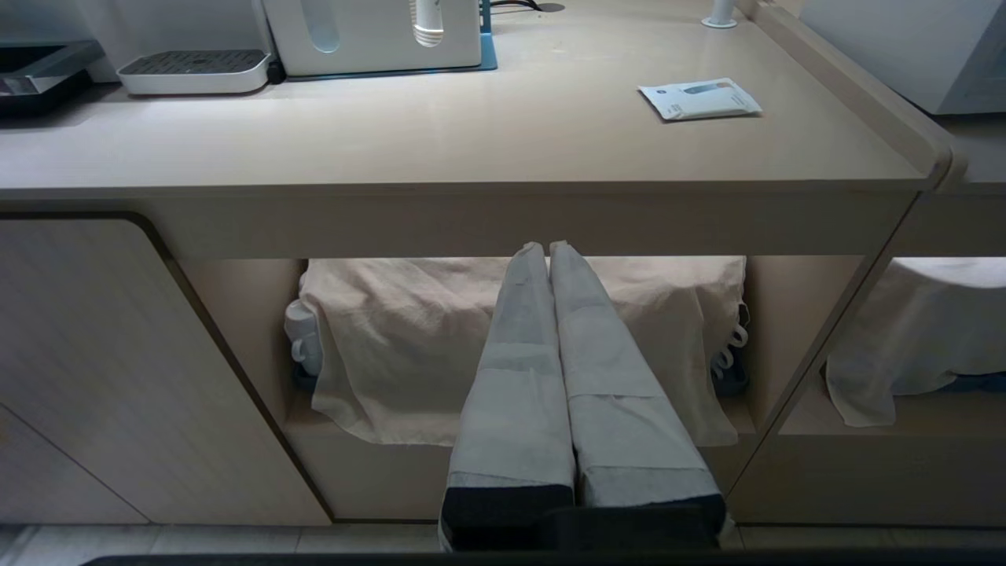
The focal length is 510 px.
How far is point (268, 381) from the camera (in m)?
0.828
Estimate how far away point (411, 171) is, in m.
0.532
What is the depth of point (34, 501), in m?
1.077
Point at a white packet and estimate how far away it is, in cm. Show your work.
Position in the image: (686, 101)
Endpoints: (651, 103), (749, 95)
Size in the image = √((749 - 651)² + (103 - 95)²) = 98 px
Physical size ≈ 12.4 cm
Distance = focal length × physical size / size in the image = 510 × 12.4 / 98 = 64.5 cm
